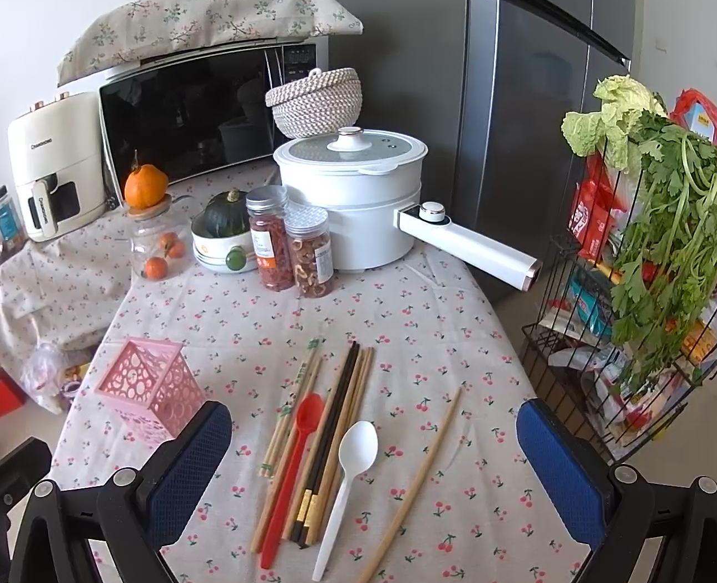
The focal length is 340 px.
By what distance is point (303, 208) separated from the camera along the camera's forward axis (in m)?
0.455

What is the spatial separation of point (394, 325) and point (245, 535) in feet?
1.009

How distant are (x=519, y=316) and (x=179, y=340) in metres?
0.821

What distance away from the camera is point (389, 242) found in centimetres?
50.4

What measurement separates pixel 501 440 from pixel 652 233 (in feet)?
0.798

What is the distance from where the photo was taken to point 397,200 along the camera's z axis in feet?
1.527

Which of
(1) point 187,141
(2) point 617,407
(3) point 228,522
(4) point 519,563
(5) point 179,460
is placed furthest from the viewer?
(1) point 187,141

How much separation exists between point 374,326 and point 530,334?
0.321 meters

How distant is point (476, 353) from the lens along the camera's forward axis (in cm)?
39.7

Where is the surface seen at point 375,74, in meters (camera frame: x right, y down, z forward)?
(0.035, -0.532, 0.721)

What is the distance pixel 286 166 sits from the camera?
44.9 cm

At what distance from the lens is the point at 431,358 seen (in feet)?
1.304

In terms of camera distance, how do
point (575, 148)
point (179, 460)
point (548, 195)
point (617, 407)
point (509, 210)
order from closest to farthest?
point (179, 460), point (575, 148), point (617, 407), point (509, 210), point (548, 195)

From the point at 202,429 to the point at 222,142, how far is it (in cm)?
66.7

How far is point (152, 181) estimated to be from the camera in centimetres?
46.1

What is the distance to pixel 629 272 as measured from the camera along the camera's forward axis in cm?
22.3

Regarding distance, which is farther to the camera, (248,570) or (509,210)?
(509,210)

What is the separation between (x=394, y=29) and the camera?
604 millimetres

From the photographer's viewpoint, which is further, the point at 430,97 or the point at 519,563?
the point at 430,97

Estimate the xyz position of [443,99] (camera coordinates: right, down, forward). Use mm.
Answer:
(164, -384, 592)

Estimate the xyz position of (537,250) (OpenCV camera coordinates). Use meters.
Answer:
(0.510, -0.120, 0.882)

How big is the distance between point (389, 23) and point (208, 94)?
0.430m

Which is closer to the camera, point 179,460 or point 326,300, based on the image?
point 179,460
